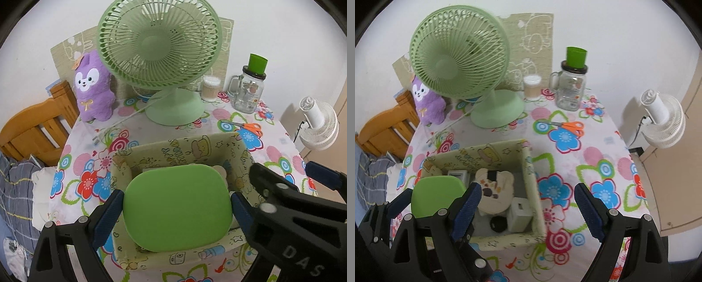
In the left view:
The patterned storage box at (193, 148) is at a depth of 20.7 centimetres.
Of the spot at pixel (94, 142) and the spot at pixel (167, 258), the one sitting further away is the spot at pixel (94, 142).
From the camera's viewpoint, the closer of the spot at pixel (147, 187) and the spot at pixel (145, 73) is the spot at pixel (147, 187).
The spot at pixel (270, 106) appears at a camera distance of 56.4 centimetres.
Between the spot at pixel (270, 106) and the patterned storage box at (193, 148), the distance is 61.5 centimetres.
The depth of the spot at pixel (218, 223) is 9.3 centimetres.
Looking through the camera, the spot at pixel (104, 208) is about 7.8 centimetres away.
